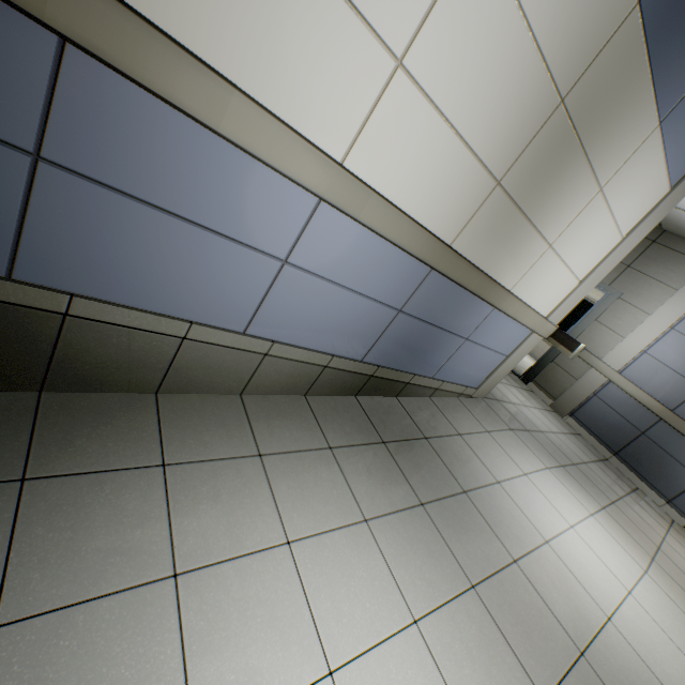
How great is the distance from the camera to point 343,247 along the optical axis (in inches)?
75.5

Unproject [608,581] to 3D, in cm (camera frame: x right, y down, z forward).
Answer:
(197, 177, 254)

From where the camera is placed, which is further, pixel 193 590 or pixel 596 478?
pixel 596 478

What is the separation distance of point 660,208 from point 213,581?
14.4ft

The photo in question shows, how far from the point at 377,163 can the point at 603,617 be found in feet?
10.2

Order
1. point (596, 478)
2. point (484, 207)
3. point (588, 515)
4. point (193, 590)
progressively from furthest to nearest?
1. point (596, 478)
2. point (588, 515)
3. point (484, 207)
4. point (193, 590)

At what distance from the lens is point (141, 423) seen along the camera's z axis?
178cm

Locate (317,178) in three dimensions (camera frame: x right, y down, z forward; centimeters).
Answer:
(-11, -74, 155)

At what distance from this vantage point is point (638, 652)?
83.9 inches

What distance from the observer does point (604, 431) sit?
561 cm

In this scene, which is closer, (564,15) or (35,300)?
(35,300)

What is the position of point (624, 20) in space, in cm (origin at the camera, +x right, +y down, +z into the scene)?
(147, -167, 178)

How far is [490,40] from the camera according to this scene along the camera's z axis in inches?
61.1

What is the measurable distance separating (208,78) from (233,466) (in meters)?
1.71

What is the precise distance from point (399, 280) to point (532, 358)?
10724 mm

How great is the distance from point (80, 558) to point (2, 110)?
1.51 meters

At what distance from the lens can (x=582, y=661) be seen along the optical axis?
6.20ft

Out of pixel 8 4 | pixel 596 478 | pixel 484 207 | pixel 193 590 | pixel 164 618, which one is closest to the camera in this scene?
pixel 8 4

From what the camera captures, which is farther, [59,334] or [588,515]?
[588,515]

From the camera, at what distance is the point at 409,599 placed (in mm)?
1706

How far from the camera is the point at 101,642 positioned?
43.5 inches

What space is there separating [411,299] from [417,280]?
15 centimetres

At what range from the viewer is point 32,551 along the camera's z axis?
1200 millimetres
